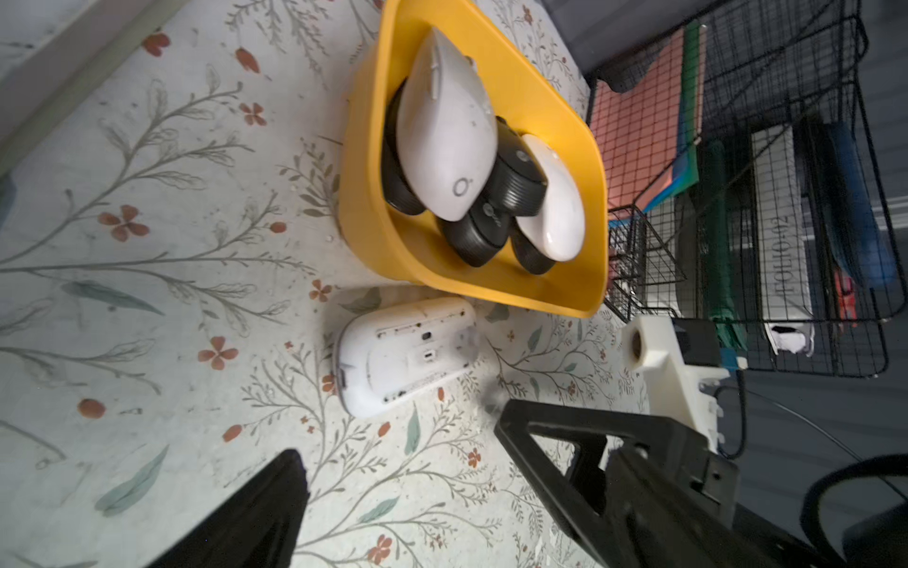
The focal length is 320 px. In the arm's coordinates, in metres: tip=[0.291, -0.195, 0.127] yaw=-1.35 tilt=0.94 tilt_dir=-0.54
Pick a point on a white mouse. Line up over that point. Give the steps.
White mouse: at (446, 117)
Where the gripper would land: (315, 406)
Offset right in the picture ≈ 0.034 m
Offset up in the picture ≈ 0.144 m
Picture right, in the arm's axes = (cos(yaw), sin(yaw)) = (cos(-1.35), sin(-1.35)) = (0.219, -0.976)
Picture up, in the arm's axes = (-sin(yaw), cos(yaw)) = (0.976, 0.219)
Move = offset right * picture right + offset up * picture up = 0.034 * (0.219, -0.976) + 0.144 * (0.976, 0.219) = (0.148, -0.002) m
Target = tip + move = (0.291, -0.195) + (0.148, -0.002) = (0.439, -0.197) m
Distance to move = sqrt(0.148^2 + (-0.002)^2) = 0.148 m
Lined up before moving (within 0.02 m)? 0.148 >= 0.02, so no
